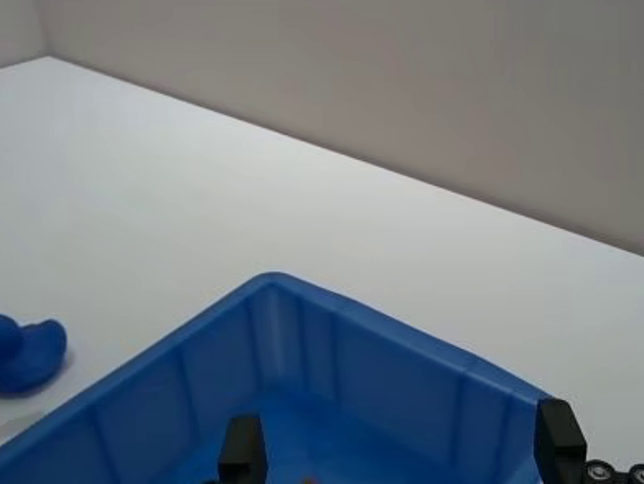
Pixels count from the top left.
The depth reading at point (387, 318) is 31.5 cm.
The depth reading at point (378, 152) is 61.2 cm.
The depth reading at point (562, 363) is 38.1 cm.
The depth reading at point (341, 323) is 32.3 cm.
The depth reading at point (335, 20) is 57.8 cm.
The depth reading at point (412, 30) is 53.0 cm.
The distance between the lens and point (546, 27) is 45.6 cm.
